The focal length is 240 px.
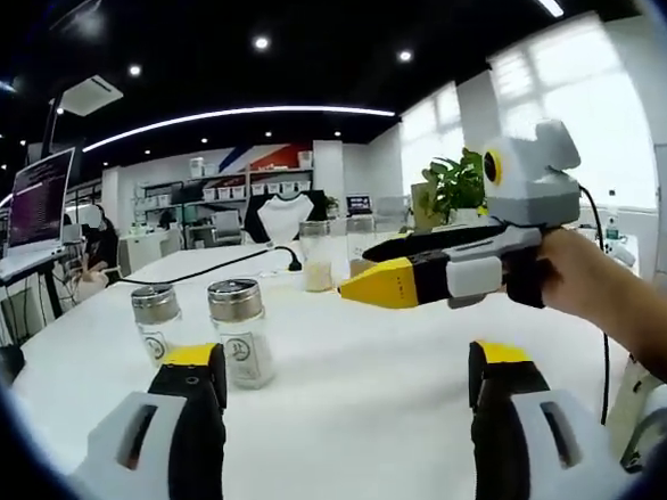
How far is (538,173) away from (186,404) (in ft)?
0.692

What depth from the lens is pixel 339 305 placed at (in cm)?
36.1

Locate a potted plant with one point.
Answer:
(454, 187)

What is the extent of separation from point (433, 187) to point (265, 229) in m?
0.872

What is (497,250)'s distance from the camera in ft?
0.376

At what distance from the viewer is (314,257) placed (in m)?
0.412

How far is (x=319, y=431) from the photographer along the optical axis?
131mm

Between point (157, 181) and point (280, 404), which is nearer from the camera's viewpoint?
point (280, 404)

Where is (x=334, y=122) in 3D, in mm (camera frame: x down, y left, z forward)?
(-2873, 22, 4876)

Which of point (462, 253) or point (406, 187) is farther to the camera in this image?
point (406, 187)

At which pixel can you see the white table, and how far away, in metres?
(364, 391), 0.171 metres

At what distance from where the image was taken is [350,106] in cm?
380.5

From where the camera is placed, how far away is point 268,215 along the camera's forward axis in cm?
128.1

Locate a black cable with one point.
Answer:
(222, 267)

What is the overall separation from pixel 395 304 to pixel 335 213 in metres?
3.251

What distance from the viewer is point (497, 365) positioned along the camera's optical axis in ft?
0.228

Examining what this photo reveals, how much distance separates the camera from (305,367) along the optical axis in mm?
210

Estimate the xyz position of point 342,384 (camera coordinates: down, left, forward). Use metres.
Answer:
(0.116, -0.006, 0.183)

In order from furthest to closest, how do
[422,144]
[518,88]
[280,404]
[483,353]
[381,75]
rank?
[422,144] → [381,75] → [518,88] → [280,404] → [483,353]

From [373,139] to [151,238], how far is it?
5.014m
